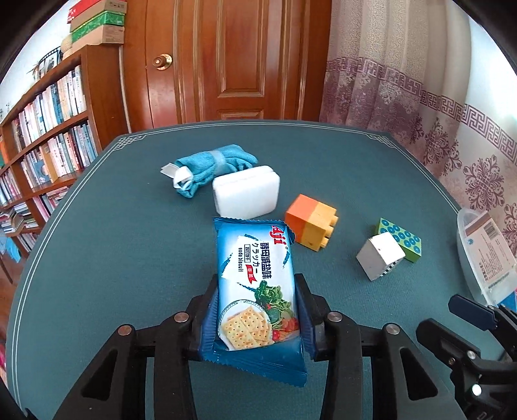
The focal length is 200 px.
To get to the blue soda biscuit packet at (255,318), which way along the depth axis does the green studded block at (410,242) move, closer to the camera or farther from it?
closer

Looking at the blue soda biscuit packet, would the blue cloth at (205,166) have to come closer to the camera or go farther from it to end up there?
closer

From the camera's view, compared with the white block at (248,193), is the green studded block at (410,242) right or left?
right

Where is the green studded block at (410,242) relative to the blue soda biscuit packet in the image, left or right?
right

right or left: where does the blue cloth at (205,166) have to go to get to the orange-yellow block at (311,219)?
right

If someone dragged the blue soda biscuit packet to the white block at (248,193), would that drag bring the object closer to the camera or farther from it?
farther

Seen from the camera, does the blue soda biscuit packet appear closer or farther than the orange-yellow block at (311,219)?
closer

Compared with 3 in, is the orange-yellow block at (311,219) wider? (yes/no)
no

